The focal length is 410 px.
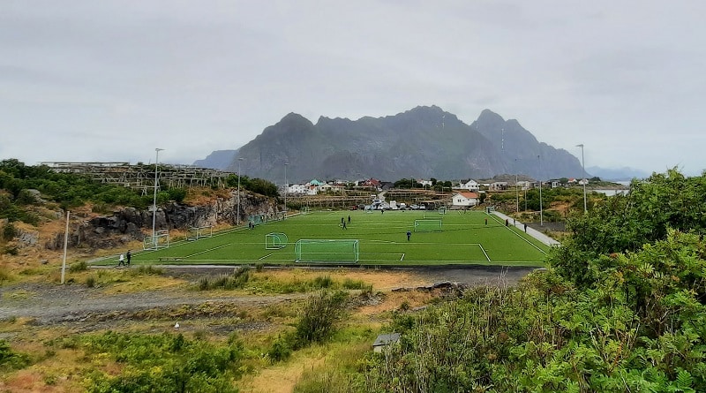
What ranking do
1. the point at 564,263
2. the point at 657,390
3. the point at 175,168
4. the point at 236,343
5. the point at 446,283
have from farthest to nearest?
the point at 175,168 > the point at 446,283 > the point at 236,343 > the point at 564,263 > the point at 657,390

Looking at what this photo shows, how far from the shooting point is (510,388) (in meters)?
4.43

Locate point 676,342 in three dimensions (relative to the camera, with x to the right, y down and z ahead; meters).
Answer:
(2.82, 1.27, 3.60)

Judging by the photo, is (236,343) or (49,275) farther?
(49,275)

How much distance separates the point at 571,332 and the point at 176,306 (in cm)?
1634

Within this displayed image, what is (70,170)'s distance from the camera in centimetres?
5081

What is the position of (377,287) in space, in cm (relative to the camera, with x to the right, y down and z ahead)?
(120, 449, 2033)

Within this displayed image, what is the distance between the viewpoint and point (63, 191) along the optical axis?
3994 cm

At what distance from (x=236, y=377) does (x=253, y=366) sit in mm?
898

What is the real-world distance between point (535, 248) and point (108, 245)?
117 ft

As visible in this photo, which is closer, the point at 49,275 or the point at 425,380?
the point at 425,380

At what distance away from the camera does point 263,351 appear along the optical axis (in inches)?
457

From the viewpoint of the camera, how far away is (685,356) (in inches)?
138

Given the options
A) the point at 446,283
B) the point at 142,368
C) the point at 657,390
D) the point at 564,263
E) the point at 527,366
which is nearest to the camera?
the point at 657,390

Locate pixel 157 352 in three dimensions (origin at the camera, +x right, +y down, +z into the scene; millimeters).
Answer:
(-4831, 3861, 10180)

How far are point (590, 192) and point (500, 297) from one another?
65945mm

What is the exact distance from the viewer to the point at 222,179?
211 ft

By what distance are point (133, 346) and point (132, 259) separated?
2253 cm

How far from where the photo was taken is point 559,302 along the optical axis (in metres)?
5.45

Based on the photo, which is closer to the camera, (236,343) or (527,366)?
(527,366)

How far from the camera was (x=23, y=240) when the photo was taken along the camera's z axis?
2977 centimetres

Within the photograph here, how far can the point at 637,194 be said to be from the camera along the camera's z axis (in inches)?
255

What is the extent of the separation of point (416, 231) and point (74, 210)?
32947mm
